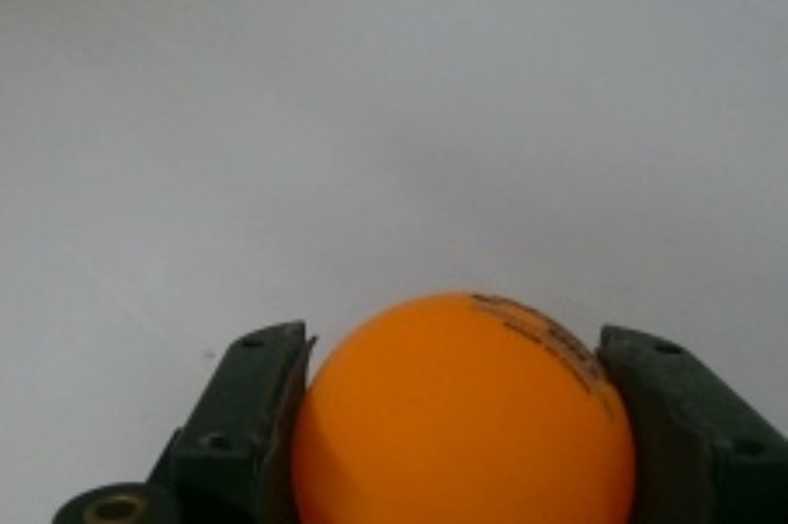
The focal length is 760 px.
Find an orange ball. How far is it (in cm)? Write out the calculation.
Pixel: (459, 463)
Edges: (304, 412), (627, 520)
Size in pixels = √((627 - 304)² + (520 - 412)²) = 341 px
True size ≈ 3.3 cm
Depth = focal length · true size / size in pixels = 760 · 3.3 / 341 = 7.4 cm
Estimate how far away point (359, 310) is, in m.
0.139
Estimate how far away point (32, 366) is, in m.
0.141
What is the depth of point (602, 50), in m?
0.162
